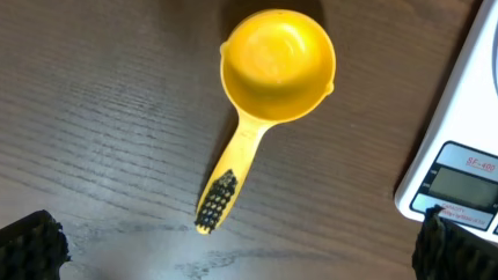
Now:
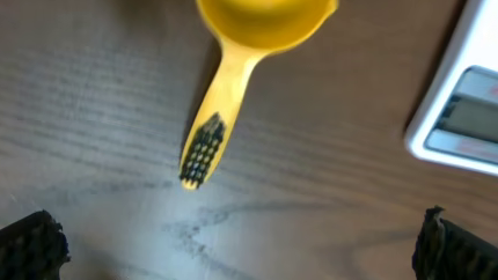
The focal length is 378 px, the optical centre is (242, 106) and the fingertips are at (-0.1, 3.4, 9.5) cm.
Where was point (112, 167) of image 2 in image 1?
[138, 210]
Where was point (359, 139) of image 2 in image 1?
[353, 198]
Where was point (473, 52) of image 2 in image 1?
[450, 129]
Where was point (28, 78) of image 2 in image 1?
[78, 130]
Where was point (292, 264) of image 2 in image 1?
out of view
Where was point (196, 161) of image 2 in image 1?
[210, 209]
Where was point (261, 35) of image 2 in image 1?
[270, 108]
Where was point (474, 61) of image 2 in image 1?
[451, 137]
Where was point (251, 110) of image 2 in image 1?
[260, 168]
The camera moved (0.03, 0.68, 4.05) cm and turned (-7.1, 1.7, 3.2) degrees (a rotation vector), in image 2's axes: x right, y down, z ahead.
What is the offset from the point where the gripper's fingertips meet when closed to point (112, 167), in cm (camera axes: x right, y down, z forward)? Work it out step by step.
Same point in image 1: (138, 210)
Lens distortion: small
Without the rotation = (138, 210) rotated by (7.1, -1.7, -3.2) degrees = (133, 167)
Disparity in x = 133 - 112 = 21 px
Pixels from centre = 133 - 242 = -109 px
Depth = (focal length × move right - pixels from centre × move ahead) / disparity = (378 × 0.03 - (-109) × 4.05) / 21 = (11.34 - (-441.45)) / 21 = 452.79 / 21 = 21.6 cm
Right of the camera = (x - centre x) × depth / focal length = (112 - 242) × 21.6 / 378 = -7.4 cm
Down from the camera = (y - centre y) × depth / focal length = (167 - 106) × 21.6 / 378 = 3.5 cm
From the fingertips = (right, down, depth) - fingertips = (-7.4, 3.5, 21.6) - (-0.1, 3.4, 9.5) = (-7.3, 0.1, 12.1) cm
Would closing now pinch that exact spot? no
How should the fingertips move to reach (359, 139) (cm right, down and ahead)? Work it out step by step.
Same point in image 1: (353, 198)
Lens distortion: small
Without the rotation = (353, 198) rotated by (7.1, -1.7, -3.2) degrees = (342, 143)
Disparity in x = 342 - 359 = -17 px
Pixels from centre = 342 - 242 = 100 px
Depth = (focal length × move right - pixels from centre × move ahead) / disparity = (378 × 0.03 - 100 × 4.05) / (-17) = (11.34 - 405) / (-17) = -393.66 / (-17) = 23.2 cm
Right of the camera = (x - centre x) × depth / focal length = (359 - 242) × 23.2 / 378 = 7.2 cm
Down from the camera = (y - centre y) × depth / focal length = (139 - 106) × 23.2 / 378 = 2.0 cm
From the fingertips = (right, down, depth) - fingertips = (7.2, 2.0, 23.2) - (-0.1, 3.4, 9.5) = (7.3, -1.4, 13.7) cm
Would closing now pinch that exact spot? no
